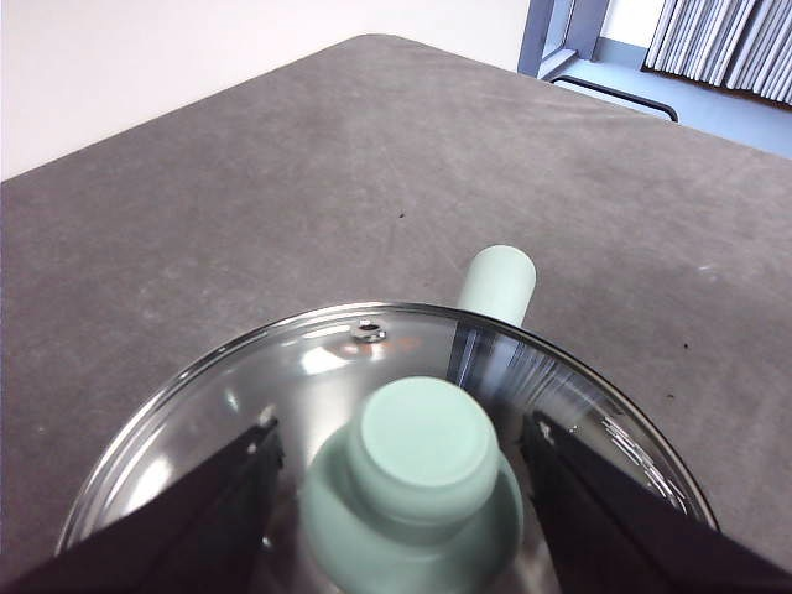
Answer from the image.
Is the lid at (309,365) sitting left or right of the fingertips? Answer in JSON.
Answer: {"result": "left"}
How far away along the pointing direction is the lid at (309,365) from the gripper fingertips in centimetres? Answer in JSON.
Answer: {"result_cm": 4.5}
